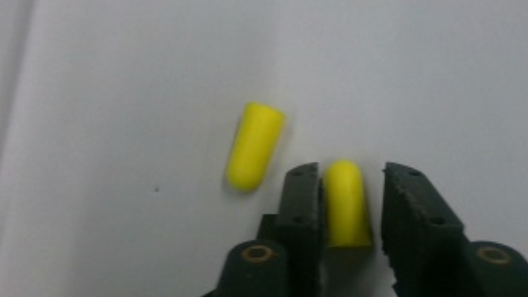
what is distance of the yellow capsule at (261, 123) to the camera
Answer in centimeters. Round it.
Close to 11 cm.
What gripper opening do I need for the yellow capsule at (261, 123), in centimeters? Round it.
Approximately 1 cm.
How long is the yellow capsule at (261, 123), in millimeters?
25 mm or so.
